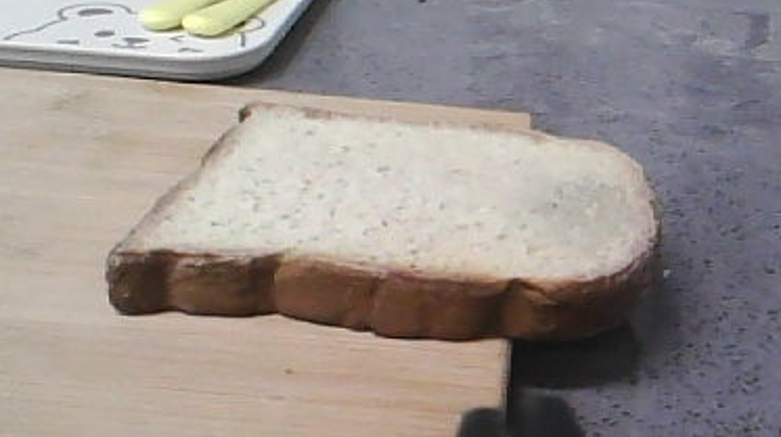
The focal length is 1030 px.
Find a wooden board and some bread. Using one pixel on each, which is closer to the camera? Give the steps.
Wooden board: pixel (36, 431), depth ≈ 22.1 cm
Bread: pixel (333, 218), depth ≈ 28.2 cm
Compare the depths: 22.1 < 28.2
Closer: wooden board
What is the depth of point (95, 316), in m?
0.262
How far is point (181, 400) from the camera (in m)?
0.233
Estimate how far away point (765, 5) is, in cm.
66.4
